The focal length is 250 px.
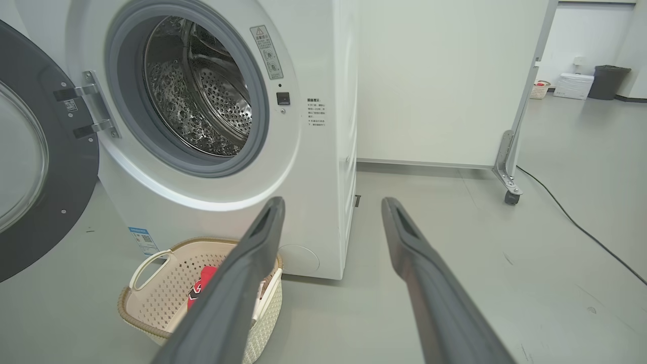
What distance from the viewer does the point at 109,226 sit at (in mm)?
875

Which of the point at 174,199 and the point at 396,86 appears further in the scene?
the point at 396,86

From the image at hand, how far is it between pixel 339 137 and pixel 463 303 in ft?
1.240

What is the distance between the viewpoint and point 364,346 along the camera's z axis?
0.497m

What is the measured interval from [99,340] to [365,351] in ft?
1.890

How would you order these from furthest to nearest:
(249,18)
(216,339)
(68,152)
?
(68,152) > (249,18) > (216,339)

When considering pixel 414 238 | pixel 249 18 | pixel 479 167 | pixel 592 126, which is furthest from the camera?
pixel 592 126

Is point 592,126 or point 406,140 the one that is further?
point 592,126

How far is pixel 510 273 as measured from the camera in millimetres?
625

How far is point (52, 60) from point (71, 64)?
0.117ft

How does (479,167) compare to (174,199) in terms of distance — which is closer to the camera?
(174,199)

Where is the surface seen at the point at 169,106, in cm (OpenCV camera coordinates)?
(-36.2, -22.3, 57.2)

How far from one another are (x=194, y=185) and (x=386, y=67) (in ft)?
2.486

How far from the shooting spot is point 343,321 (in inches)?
21.43

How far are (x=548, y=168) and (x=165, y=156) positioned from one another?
148.0cm

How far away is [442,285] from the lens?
6.7 cm

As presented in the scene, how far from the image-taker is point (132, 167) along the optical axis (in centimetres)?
53.3

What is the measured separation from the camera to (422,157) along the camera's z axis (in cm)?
101.9

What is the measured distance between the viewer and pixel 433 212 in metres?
0.866

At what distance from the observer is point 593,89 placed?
2292mm

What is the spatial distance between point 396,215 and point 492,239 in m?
0.804

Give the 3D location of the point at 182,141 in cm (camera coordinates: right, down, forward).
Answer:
(-32.3, -13.8, 56.3)

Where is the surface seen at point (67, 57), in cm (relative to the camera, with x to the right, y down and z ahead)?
(-46.1, -26.0, 41.8)
